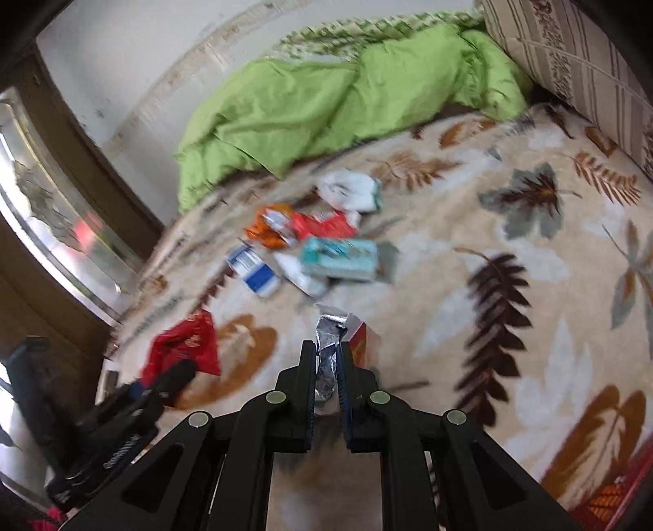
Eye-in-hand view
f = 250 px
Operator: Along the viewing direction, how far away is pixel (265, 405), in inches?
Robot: 2.9 in
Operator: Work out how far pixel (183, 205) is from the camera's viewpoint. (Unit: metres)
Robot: 0.750 m
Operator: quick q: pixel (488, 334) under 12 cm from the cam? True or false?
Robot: False
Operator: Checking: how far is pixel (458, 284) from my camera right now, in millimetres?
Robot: 202 mm
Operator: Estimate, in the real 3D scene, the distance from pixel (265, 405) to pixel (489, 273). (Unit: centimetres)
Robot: 21.2 cm
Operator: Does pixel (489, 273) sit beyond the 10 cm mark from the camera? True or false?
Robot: True
